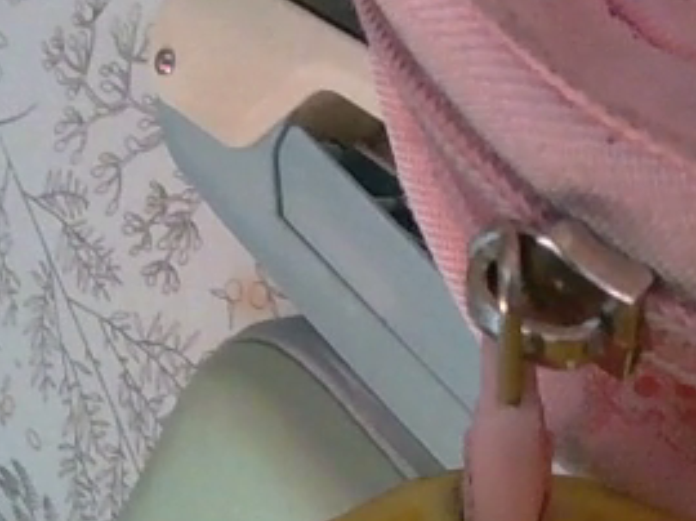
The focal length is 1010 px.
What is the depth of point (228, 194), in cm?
21.5
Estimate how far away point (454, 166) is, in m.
0.105
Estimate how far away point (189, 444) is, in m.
0.196
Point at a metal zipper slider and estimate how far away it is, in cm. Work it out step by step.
Pixel: (558, 295)
Edges: (474, 322), (652, 280)
Span in pixels = sqrt((652 - 474)^2 + (322 - 280)^2) = 183 px
Actual span: about 1.6 cm
Depth = focal length * actual span / span in pixels = 1010 * 1.6 / 183 = 8.8 cm
